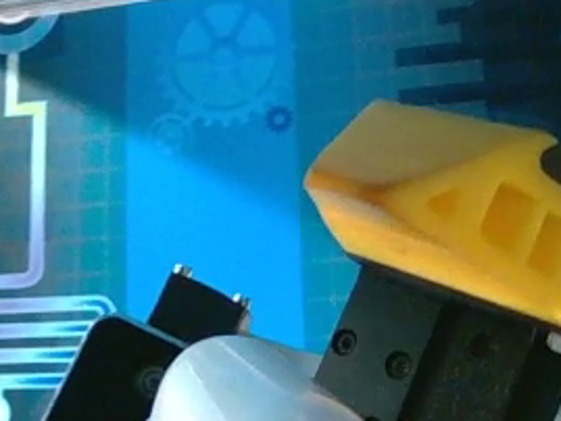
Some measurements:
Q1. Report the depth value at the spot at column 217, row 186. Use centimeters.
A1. about 86.1 centimeters

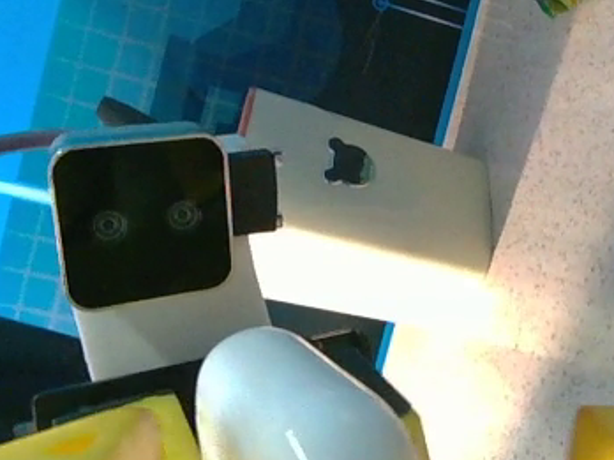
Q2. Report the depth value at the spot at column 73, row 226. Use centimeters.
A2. about 16.7 centimeters

